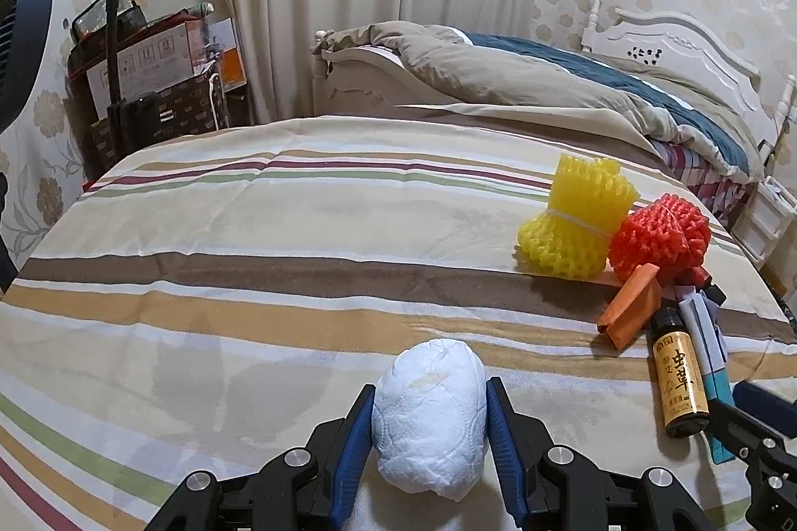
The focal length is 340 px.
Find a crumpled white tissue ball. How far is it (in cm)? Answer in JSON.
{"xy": [431, 414], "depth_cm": 9.6}
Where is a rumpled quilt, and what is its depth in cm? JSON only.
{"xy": [539, 71], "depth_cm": 47.0}
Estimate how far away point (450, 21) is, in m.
1.578
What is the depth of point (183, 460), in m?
0.103
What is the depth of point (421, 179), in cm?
25.0
